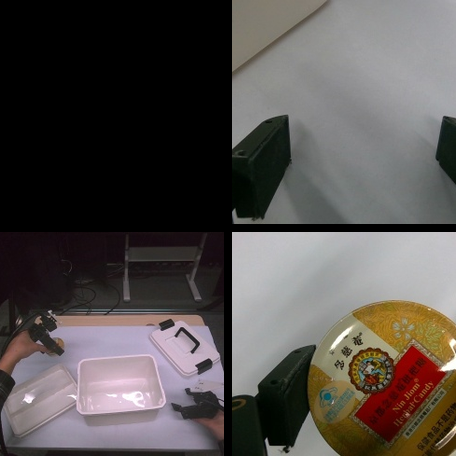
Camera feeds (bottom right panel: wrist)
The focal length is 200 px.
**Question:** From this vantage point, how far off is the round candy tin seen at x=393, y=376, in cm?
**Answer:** 6.7 centimetres

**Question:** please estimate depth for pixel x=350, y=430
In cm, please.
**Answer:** 7.0 centimetres

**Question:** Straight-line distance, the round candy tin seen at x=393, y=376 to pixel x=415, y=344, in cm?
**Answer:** 1.3 centimetres

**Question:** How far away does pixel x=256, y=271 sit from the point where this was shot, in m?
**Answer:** 0.210 metres

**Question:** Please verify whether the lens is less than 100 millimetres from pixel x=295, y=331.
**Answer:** no

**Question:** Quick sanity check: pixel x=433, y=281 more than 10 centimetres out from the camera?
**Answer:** yes

